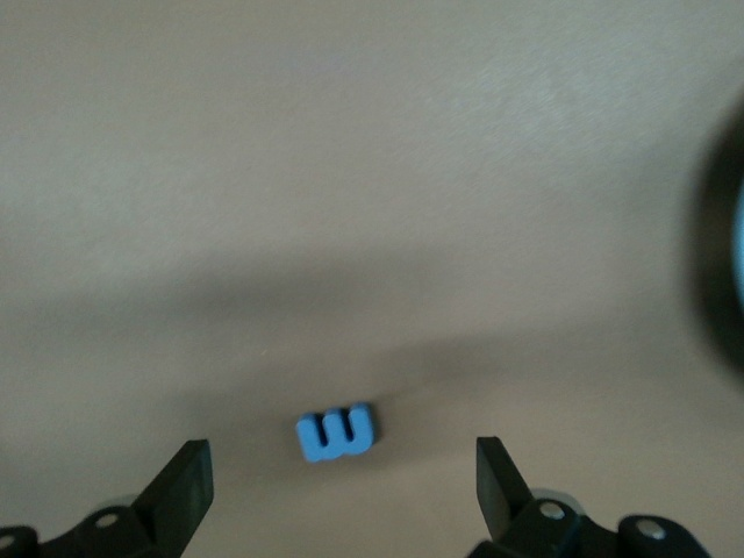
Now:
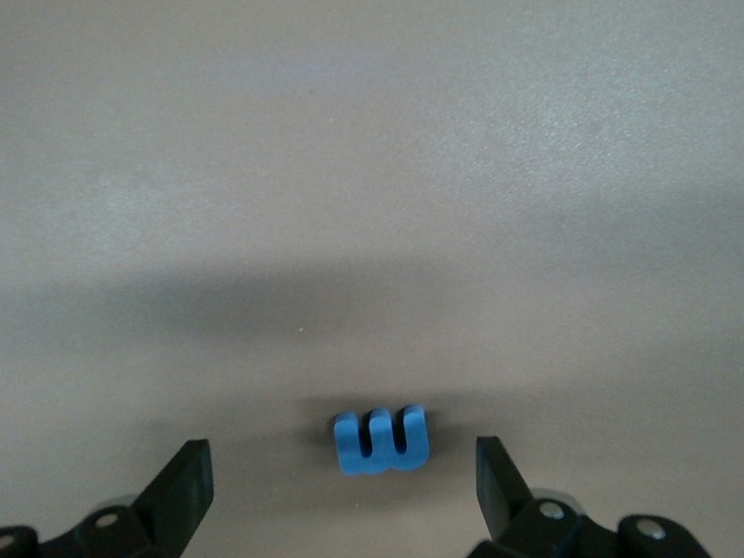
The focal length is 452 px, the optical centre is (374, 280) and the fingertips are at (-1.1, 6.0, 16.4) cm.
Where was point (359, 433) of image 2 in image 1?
[317, 428]
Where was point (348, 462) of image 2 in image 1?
[310, 451]
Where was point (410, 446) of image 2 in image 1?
[358, 435]
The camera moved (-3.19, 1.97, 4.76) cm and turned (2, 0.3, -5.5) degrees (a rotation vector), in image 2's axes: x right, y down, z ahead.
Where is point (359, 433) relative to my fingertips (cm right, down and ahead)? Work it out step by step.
In image 1: (317, 428)
Lens distortion: small
With the camera's turn undone = (317, 428) rotated by (-2, -0.3, 5.5) degrees = (299, 439)
Disparity in x = 299 - 359 = -60 px
Pixels from centre = 299 - 374 = -75 px
Depth = (focal length * move right - pixels from centre * move ahead) / disparity = (452 * (-3.19) - (-75) * 4.76) / (-60) = (-1441.88 - (-357)) / (-60) = -1084.88 / (-60) = 18.1 cm
Right of the camera = (x - centre x) * depth / focal length = (359 - 374) * 18.1 / 452 = -0.6 cm
Down from the camera = (y - centre y) * depth / focal length = (433 - 280) * 18.1 / 452 = 6.1 cm
From the fingertips = (right, down, depth) - fingertips = (-0.6, 6.1, 18.1) - (-1.1, 6.0, 16.4) = (0.5, 0.1, 1.7) cm
Is that point where the fingertips would close? no
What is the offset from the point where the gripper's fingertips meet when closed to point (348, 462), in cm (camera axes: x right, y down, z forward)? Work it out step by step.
In image 1: (310, 451)
Lens distortion: small
With the camera's turn undone = (310, 451) rotated by (-2, -0.3, 5.5) degrees = (290, 462)
Disparity in x = 290 - 348 = -58 px
Pixels from centre = 290 - 374 = -84 px
Depth = (focal length * move right - pixels from centre * move ahead) / disparity = (452 * (-3.19) - (-84) * 4.76) / (-58) = (-1441.88 - (-399.84)) / (-58) = -1042.04 / (-58) = 18.0 cm
Right of the camera = (x - centre x) * depth / focal length = (348 - 374) * 18.0 / 452 = -1.0 cm
Down from the camera = (y - centre y) * depth / focal length = (462 - 280) * 18.0 / 452 = 7.2 cm
From the fingertips = (right, down, depth) - fingertips = (-1.0, 7.2, 18.0) - (-1.1, 6.0, 16.4) = (0.1, 1.2, 1.6) cm
Is that point where the fingertips would close? maybe
